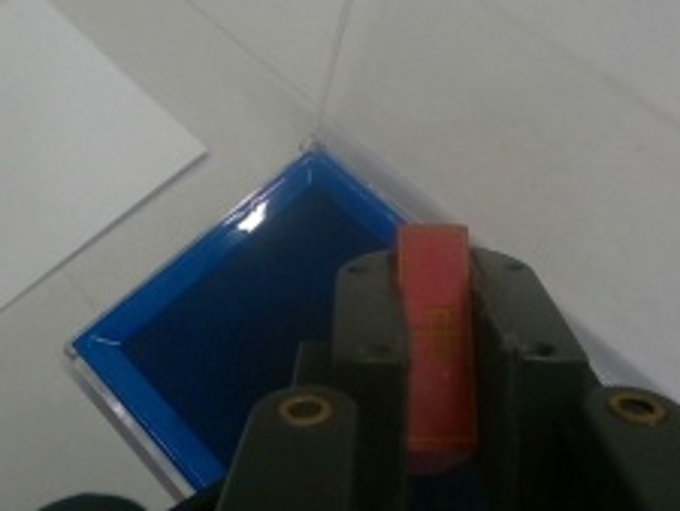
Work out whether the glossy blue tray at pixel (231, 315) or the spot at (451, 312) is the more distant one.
glossy blue tray at pixel (231, 315)
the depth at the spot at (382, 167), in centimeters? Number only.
20.0
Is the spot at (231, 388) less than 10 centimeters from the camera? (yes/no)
no
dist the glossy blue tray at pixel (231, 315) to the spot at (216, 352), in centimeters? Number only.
1.0
